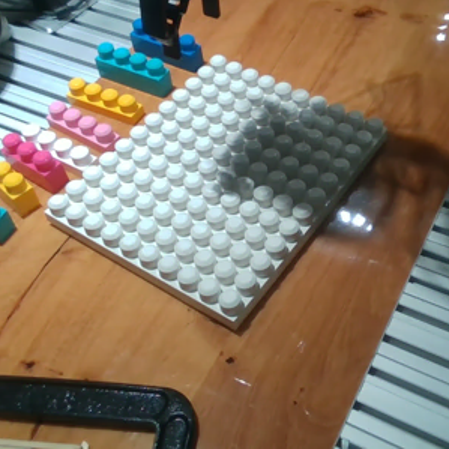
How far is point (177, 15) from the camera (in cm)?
76.3
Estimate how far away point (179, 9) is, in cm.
76.2
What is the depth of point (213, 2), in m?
0.846
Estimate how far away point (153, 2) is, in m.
0.728
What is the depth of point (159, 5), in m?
0.727
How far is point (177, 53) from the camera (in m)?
0.799
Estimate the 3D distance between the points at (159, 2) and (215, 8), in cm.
13.7
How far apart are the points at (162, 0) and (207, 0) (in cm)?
13.0
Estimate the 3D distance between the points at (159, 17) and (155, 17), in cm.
0.6
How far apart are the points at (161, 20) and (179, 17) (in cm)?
3.4
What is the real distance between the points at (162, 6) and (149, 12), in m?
0.019
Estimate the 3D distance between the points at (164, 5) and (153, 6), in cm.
1.2
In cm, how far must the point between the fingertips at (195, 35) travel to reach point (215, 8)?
4.5
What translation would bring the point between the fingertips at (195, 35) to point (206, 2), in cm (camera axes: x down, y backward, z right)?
-4.4, -1.4, 1.1
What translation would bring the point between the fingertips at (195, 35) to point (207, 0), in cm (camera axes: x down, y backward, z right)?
-4.5, -1.1, 1.3
